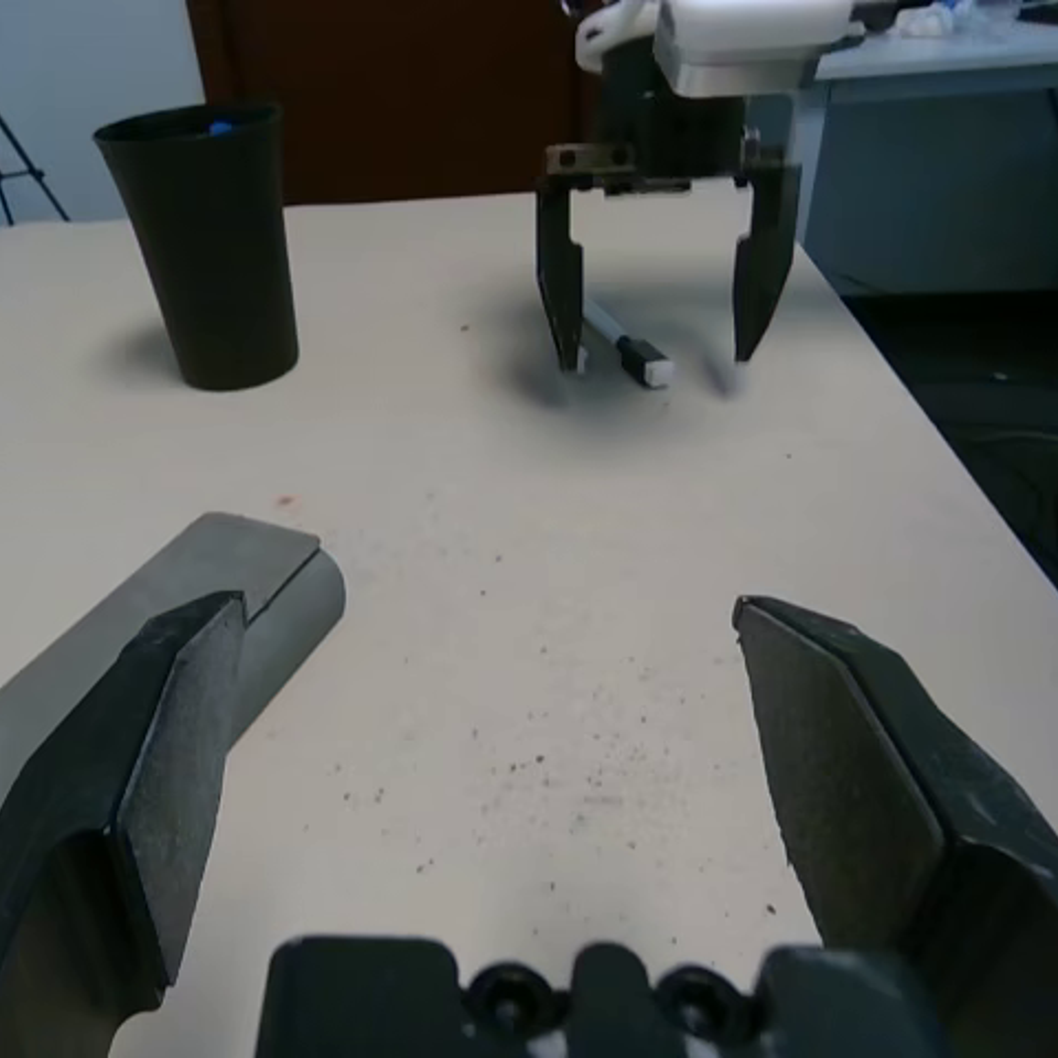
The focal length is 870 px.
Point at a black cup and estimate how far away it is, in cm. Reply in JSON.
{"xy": [195, 170], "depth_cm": 34.3}
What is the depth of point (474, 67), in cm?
141.2
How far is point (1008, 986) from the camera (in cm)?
6.8
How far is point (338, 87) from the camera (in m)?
1.459
